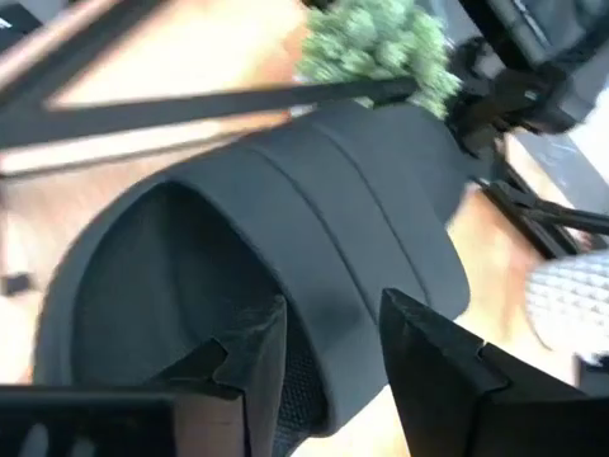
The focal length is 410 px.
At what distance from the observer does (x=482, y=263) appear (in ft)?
1.815

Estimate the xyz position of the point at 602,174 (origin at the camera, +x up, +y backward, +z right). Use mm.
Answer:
(441, -3389, 2437)

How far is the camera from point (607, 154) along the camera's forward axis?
10.792 ft

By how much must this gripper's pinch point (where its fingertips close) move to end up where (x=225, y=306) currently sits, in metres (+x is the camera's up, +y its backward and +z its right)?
(-0.009, -0.043, -0.037)

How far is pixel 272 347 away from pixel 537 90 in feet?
1.654

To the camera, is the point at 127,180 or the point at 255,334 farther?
the point at 127,180

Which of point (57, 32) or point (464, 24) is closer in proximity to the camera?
point (57, 32)

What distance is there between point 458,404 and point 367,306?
71 mm

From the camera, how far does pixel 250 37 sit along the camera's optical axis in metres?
0.419

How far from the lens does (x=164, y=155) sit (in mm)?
326

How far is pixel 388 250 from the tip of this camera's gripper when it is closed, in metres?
0.045

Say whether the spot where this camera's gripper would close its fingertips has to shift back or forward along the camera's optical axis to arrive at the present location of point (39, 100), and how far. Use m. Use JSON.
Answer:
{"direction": "forward", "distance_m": 0.162}

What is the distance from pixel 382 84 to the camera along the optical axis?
330 millimetres

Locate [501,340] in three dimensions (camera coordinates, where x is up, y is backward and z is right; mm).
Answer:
(-144, -529, 253)

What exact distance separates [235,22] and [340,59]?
14.3 cm

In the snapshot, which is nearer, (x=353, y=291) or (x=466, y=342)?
(x=466, y=342)

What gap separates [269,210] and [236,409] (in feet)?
0.262

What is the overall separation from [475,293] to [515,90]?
0.250 meters

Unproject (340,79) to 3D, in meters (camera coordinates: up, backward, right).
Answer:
(0.120, -0.331, 0.029)

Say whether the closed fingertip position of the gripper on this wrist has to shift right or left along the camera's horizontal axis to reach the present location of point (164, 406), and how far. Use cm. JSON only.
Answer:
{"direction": "left", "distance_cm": 1.9}

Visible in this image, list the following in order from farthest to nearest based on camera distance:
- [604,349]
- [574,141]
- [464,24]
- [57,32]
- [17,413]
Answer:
[574,141], [464,24], [604,349], [57,32], [17,413]

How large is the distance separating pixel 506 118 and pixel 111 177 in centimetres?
45.4

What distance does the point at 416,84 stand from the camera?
0.348 meters

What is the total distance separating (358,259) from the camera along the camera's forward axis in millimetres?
137

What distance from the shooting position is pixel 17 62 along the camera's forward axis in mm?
268

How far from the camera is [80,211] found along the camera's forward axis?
0.279 meters

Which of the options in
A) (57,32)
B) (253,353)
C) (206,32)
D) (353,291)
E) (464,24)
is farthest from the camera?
(464,24)
